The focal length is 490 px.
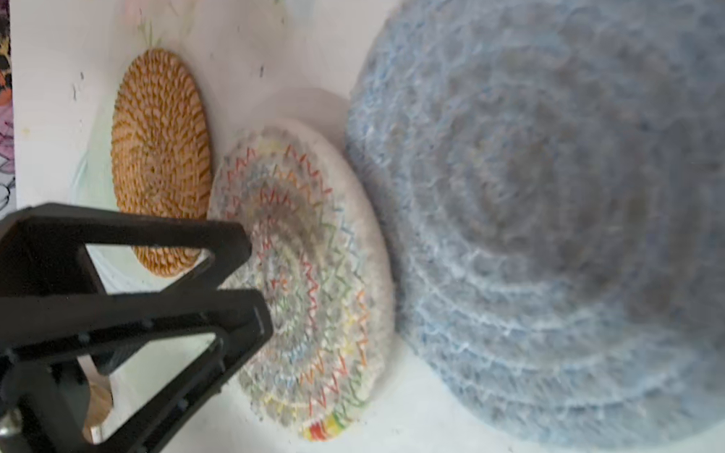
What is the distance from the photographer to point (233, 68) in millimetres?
191

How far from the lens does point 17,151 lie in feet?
1.409

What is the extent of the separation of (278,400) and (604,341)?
0.379ft

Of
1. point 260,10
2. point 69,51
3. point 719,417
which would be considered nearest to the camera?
point 719,417

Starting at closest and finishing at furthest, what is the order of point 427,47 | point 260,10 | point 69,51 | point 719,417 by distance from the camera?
1. point 719,417
2. point 427,47
3. point 260,10
4. point 69,51

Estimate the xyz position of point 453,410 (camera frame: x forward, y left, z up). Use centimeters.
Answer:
(14.0, -2.3, -4.7)

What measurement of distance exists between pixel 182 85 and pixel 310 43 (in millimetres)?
76

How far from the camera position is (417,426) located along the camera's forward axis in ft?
0.490

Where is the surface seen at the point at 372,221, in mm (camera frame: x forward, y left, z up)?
(141, -1, 1)

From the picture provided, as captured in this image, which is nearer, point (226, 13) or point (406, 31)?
point (406, 31)

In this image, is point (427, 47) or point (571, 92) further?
point (427, 47)

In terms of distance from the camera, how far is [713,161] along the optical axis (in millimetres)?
96

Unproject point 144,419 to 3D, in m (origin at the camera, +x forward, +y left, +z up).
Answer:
(0.126, 0.060, -0.049)

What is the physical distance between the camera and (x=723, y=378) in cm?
10.0

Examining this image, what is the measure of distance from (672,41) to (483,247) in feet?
0.172

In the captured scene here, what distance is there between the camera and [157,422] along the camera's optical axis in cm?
12.4

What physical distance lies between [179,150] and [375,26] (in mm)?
116

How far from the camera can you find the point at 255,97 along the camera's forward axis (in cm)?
18.4

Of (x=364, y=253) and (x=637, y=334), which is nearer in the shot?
(x=637, y=334)

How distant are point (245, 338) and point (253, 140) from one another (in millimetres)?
75

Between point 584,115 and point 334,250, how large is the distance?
7.5 cm

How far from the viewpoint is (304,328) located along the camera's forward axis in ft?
0.540

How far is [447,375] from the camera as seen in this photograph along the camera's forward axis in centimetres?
13.5
